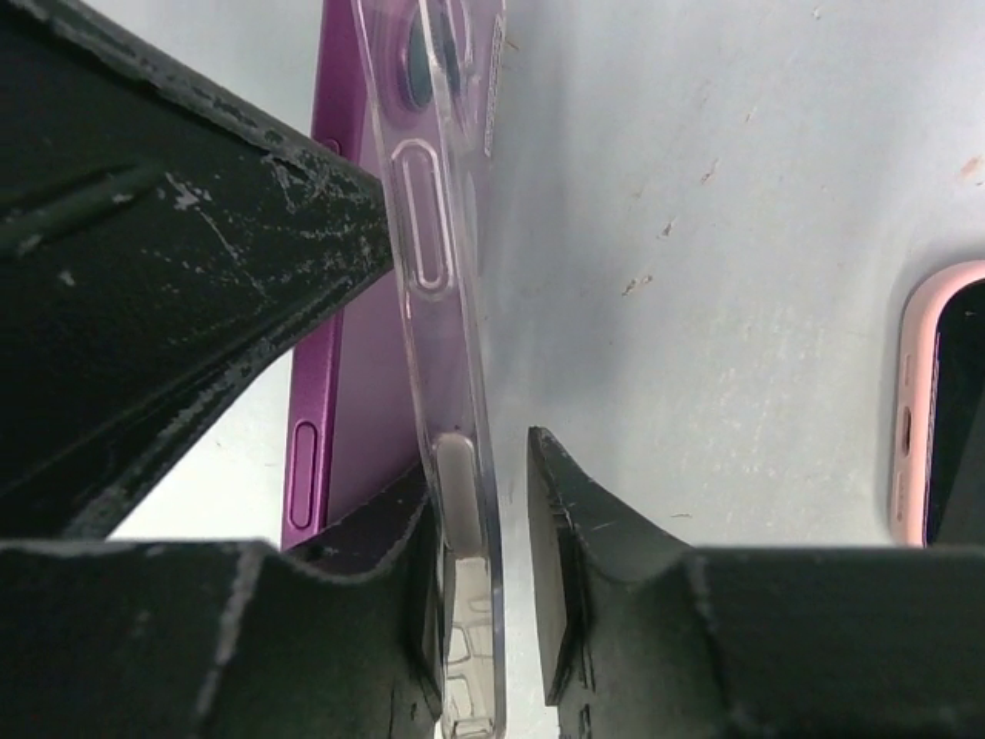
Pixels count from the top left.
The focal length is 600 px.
The lateral shift required before the jaws line up with the phone seen at (347, 385) is 23 mm left.
